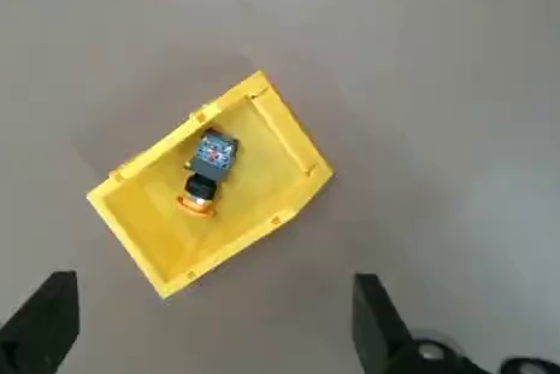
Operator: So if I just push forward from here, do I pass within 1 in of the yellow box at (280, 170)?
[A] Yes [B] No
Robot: B
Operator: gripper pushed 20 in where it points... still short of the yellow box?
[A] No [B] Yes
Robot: A
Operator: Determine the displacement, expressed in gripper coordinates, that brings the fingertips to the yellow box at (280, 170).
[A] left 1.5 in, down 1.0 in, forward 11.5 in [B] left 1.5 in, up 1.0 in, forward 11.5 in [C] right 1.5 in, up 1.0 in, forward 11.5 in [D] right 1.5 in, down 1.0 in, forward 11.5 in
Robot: D
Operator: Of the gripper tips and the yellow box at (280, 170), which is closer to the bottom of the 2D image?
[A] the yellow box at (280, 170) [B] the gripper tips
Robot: B
